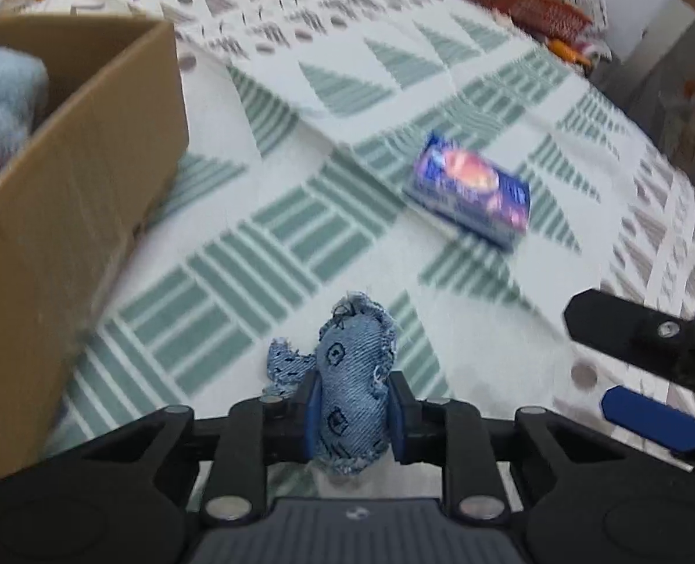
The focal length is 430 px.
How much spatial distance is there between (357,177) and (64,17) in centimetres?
18.1

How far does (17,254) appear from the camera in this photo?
0.318 feet

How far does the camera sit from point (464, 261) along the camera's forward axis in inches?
8.73

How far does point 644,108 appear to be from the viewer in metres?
0.681

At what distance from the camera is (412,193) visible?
0.741 ft

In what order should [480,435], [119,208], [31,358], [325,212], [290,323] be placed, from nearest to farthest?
[480,435]
[31,358]
[119,208]
[290,323]
[325,212]

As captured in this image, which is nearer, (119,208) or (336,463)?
(336,463)

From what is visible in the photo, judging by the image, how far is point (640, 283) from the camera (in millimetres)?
270

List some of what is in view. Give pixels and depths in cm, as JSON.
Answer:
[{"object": "woven tablecloth", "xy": [418, 94], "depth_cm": 31.3}, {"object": "open cardboard box", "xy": [70, 216], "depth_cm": 12.0}, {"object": "small tissue pack", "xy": [470, 190], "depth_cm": 21.9}, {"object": "denim fabric toy", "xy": [354, 373], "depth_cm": 13.2}]

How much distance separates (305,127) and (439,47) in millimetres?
218

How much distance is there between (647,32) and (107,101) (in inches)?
24.07

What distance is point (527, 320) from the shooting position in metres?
0.210

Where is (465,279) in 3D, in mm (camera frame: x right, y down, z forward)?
(61, -1, 217)

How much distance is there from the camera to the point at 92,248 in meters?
0.138

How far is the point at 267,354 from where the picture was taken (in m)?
0.176

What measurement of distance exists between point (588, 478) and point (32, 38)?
27.5 cm

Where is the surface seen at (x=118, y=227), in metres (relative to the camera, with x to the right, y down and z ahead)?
(-0.091, -0.021, 0.155)

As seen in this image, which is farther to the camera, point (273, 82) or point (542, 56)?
point (542, 56)
